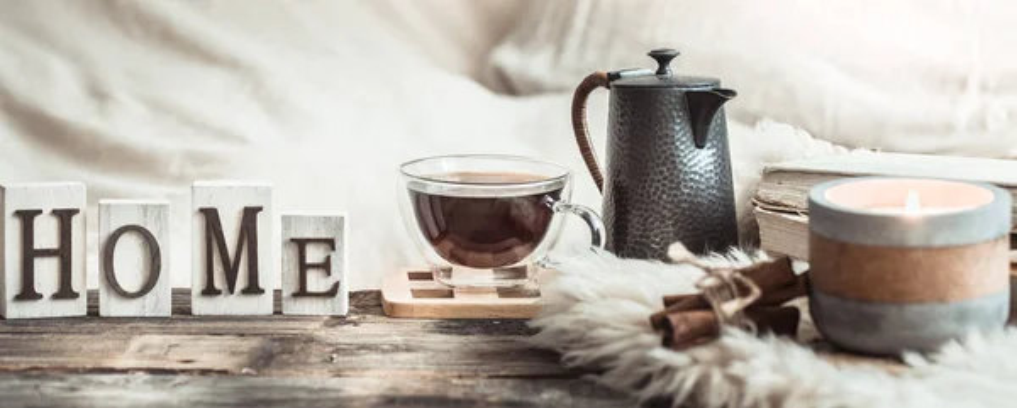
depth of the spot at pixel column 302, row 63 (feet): 5.4
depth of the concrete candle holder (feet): 3.7
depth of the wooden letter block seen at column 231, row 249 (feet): 4.3
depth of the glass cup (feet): 4.4
